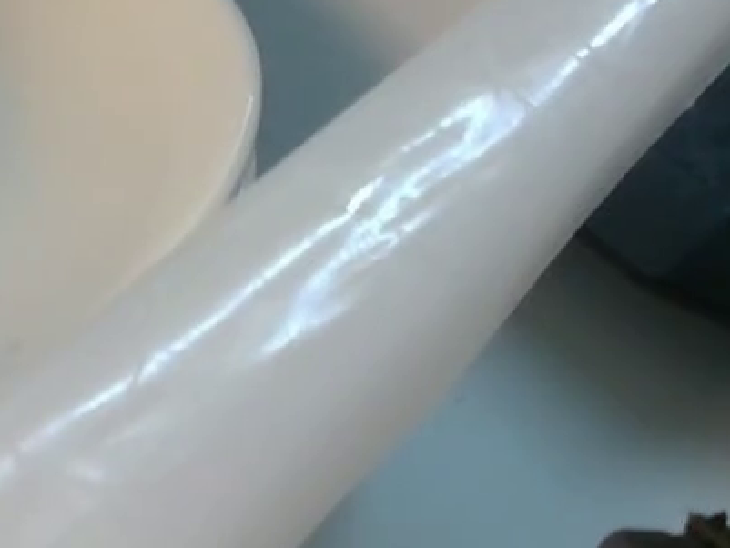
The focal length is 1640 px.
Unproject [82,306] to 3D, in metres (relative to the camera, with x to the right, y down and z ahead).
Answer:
(-0.040, 0.005, 0.233)

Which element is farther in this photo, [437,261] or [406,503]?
[406,503]

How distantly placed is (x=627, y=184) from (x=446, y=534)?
0.282 ft

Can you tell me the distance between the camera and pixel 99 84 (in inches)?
9.85

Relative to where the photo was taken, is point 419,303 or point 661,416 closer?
point 419,303

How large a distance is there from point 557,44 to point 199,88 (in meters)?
0.063

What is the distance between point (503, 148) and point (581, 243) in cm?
17.0

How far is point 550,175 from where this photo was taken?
18.8cm

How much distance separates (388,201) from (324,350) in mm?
19

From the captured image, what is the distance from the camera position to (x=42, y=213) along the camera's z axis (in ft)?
0.804

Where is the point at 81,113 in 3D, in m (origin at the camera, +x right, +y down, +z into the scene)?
(-0.044, -0.025, 0.250)

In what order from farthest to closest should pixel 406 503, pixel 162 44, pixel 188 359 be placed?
pixel 406 503, pixel 162 44, pixel 188 359

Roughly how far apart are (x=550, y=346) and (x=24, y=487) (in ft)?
0.651

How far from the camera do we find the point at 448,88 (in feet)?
0.619

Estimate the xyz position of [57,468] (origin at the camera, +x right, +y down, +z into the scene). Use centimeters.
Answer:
(-2.9, 1.9, 15.6)

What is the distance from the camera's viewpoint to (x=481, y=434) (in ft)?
1.076

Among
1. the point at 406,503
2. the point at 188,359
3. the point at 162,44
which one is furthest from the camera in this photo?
the point at 406,503

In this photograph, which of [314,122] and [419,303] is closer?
[419,303]

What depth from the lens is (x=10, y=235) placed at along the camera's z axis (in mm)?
244

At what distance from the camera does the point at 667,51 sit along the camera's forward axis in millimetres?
199

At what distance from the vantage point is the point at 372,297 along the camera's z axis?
0.569 feet

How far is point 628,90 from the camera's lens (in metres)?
0.196

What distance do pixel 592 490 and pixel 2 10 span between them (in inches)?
5.71
